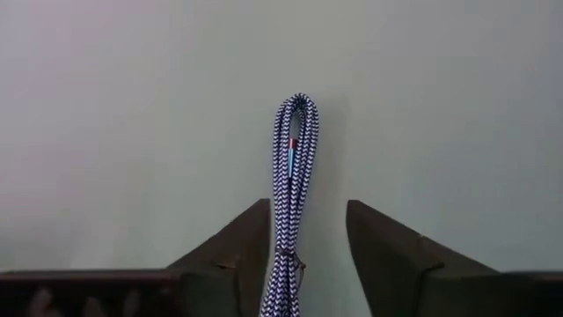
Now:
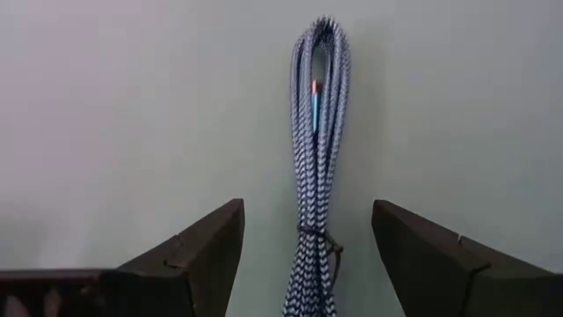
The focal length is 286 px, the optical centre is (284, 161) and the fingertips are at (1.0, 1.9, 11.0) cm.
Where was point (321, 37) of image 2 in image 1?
[298, 105]
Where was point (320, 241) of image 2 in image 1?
[290, 260]
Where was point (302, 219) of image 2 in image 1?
[278, 240]
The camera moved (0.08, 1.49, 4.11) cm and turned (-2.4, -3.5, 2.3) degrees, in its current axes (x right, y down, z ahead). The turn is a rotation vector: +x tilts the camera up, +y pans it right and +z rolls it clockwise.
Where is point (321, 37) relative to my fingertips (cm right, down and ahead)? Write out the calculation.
Match in image 1: (298, 105)
Lens distortion: small
Corrected for the turn = (298, 105) rotated by (2.4, 3.5, -2.3) degrees = (313, 91)
Shift in y = 91 - 37 = 54 px
Pixels from centre = 91 - 161 = -70 px
Depth = (focal length * move down - pixels from centre * move ahead) / shift = (286 * 1.49 - (-70) * 4.11) / 54 = (426.14 - (-287.7)) / 54 = 713.84 / 54 = 13.2 cm
Right of the camera = (x - centre x) * depth / focal length = (321 - 284) * 13.2 / 286 = 1.7 cm
Down from the camera = (y - centre y) * depth / focal length = (37 - 161) * 13.2 / 286 = -5.7 cm
Offset = (right, down, depth) - fingertips = (1.7, -5.7, 13.2) - (1.0, 1.9, 11.0) = (0.7, -7.6, 2.2) cm
Between the fingers? no
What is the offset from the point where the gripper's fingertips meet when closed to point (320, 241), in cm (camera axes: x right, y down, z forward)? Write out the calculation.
Match in image 1: (290, 260)
Lens distortion: small
Corrected for the turn = (290, 260) rotated by (2.4, 3.5, -2.3) degrees = (311, 246)
Shift in x = 311 - 320 = -9 px, too small to triangulate
Estimated depth: about 10.6 cm
Right of the camera = (x - centre x) * depth / focal length = (320 - 284) * 10.6 / 286 = 1.3 cm
Down from the camera = (y - centre y) * depth / focal length = (241 - 161) * 10.6 / 286 = 3.0 cm
Offset = (right, down, depth) - fingertips = (1.3, 3.0, 10.6) - (1.0, 1.9, 11.0) = (0.3, 1.1, -0.4) cm
Between the fingers? yes
